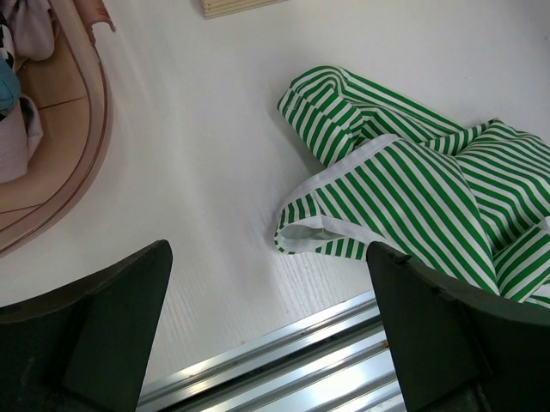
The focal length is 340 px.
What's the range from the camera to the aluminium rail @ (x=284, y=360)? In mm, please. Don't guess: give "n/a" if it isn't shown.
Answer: ~309 millimetres
